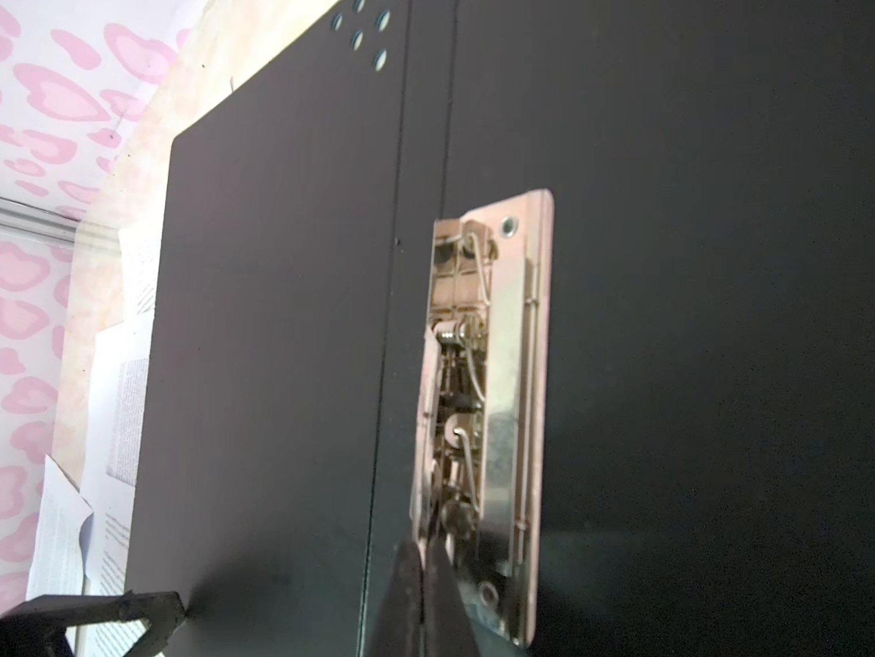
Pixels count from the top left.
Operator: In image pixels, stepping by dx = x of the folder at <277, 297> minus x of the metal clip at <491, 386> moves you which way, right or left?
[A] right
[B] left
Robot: [B] left
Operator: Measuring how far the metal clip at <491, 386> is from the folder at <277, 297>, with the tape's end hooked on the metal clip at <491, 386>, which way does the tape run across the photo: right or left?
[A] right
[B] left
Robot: [B] left
